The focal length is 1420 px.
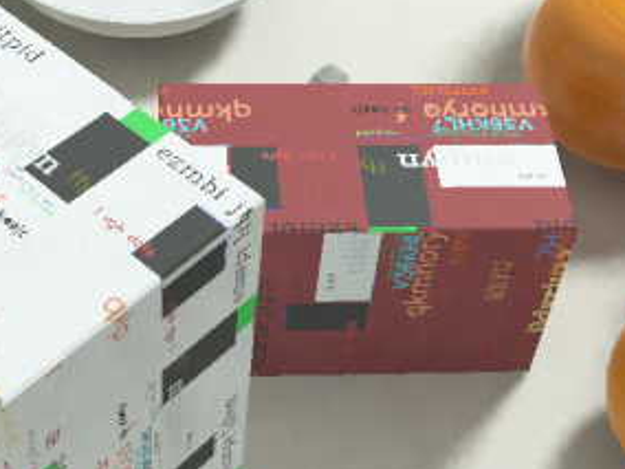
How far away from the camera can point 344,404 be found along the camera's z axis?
18.68 inches

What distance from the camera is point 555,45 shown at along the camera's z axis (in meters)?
0.514

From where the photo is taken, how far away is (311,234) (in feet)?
1.385

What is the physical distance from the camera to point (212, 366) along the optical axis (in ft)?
0.990

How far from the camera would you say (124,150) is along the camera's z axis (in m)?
0.279

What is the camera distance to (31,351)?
0.811 feet

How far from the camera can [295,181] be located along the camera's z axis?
1.421 feet
